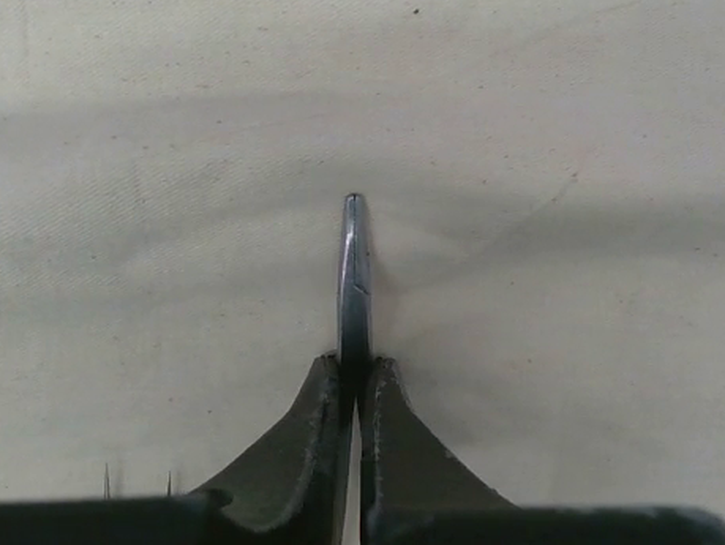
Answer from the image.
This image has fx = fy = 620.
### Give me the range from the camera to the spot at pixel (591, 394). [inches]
~5.8 inches

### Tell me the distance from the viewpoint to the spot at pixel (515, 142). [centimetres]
~12.9 centimetres

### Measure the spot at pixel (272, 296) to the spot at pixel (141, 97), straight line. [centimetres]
~5.0 centimetres

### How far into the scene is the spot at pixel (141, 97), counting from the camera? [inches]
~5.0 inches

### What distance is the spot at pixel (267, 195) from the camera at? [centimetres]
~13.3 centimetres

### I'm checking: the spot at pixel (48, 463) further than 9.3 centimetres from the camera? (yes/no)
Yes

